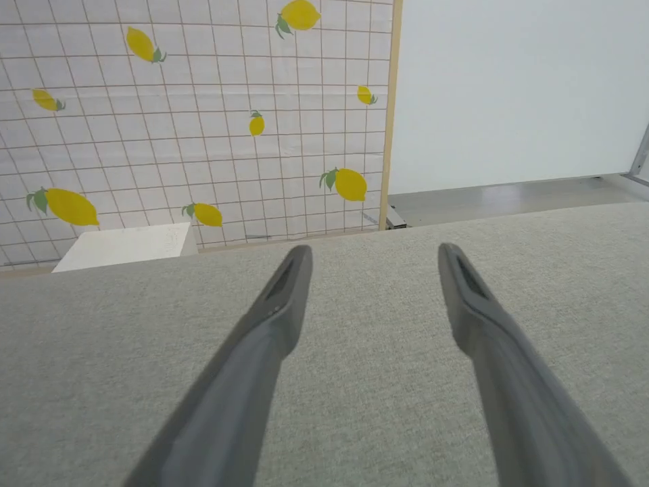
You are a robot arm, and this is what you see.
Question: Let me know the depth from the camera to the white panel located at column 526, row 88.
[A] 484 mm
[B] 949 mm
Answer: [B]

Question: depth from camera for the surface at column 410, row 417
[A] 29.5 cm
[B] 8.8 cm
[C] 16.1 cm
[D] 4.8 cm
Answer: [C]

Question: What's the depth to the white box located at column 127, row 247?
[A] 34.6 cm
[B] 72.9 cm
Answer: [B]

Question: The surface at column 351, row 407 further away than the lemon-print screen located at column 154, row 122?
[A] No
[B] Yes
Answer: [A]

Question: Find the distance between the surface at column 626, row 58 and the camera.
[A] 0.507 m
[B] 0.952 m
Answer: [B]

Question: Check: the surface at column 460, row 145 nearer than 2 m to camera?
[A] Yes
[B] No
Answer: [A]

